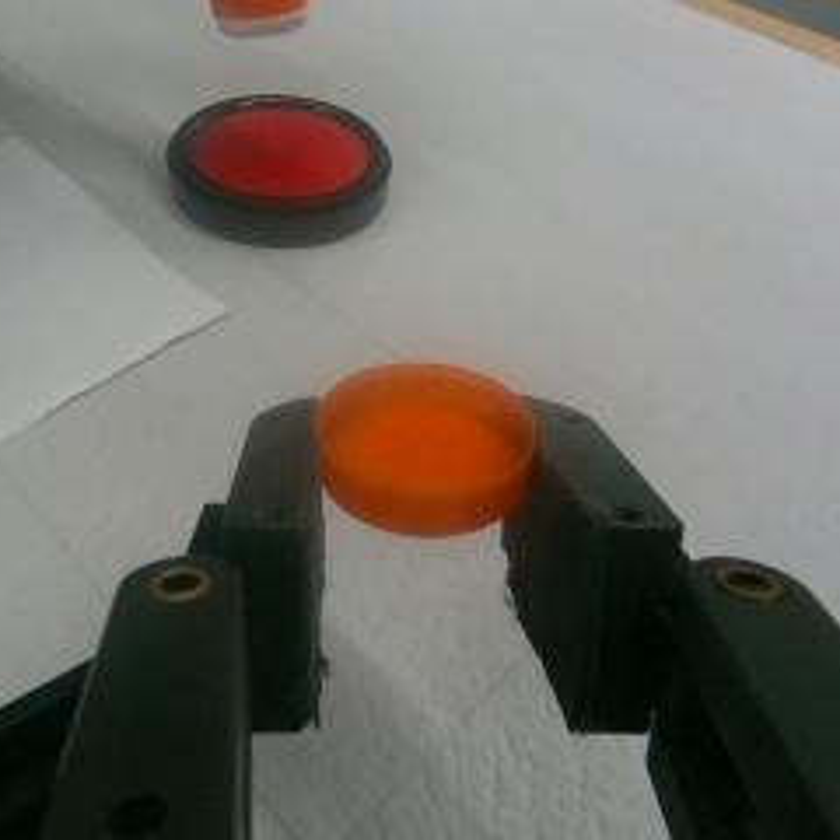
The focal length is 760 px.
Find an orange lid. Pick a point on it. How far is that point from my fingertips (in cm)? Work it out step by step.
Where the fingertips would meet: at (408, 477), depth ≈ 11.2 cm
Orange lid: at (425, 428), depth ≈ 8.7 cm
Forward = object depth − fingertip depth = 8.7 − 11.2 = -2.5 cm
Right of the fingertips ≈ 0.0 cm
Down from the fingertips ≈ -0.7 cm
Distance = √(forward² + right² + down²) = √((-2.5)² + 0.0² + (-0.7)²) = 2.6 cm
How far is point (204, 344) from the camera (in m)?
0.192
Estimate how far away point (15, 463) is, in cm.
16.4
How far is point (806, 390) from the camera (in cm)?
19.8
